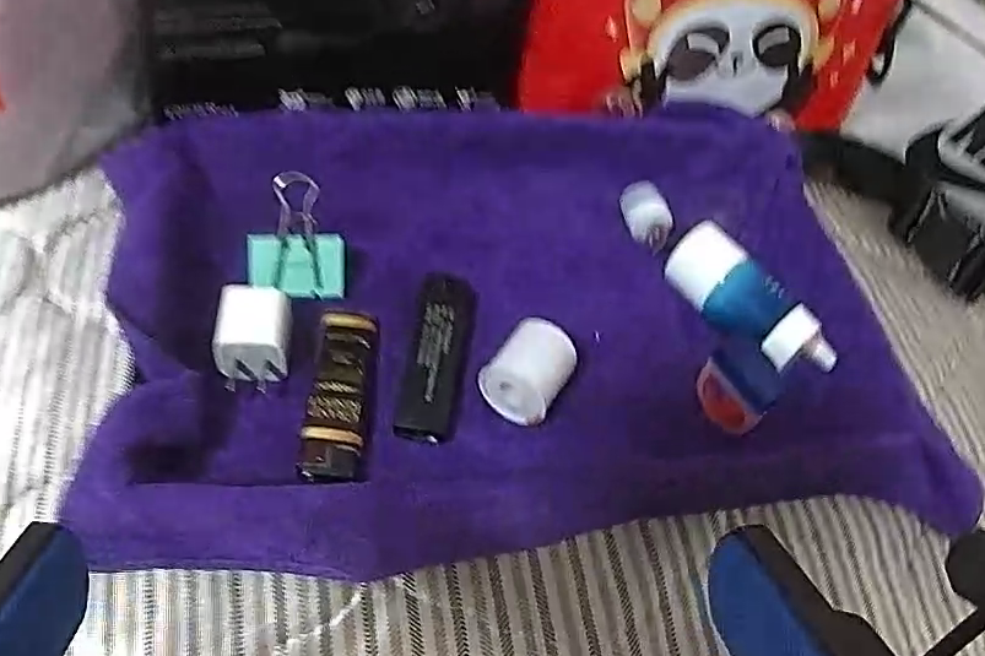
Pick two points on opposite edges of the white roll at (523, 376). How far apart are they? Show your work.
Real size ≈ 4.1 cm
Opposite edges: (499, 413), (557, 327)
Apparent size = √((557 - 499)² + (413 - 327)²) = 104 px
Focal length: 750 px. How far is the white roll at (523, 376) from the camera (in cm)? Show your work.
Distance from the camera = focal length × real size / apparent size = 750 × 4.1 / 104 = 29.6 cm
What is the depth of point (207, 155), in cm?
35.7
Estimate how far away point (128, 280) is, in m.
0.293
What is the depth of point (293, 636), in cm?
24.5
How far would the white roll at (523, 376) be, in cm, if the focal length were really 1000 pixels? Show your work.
Distance from the camera = focal length × real size / apparent size = 1000 × 4.1 / 104 = 39.4 cm
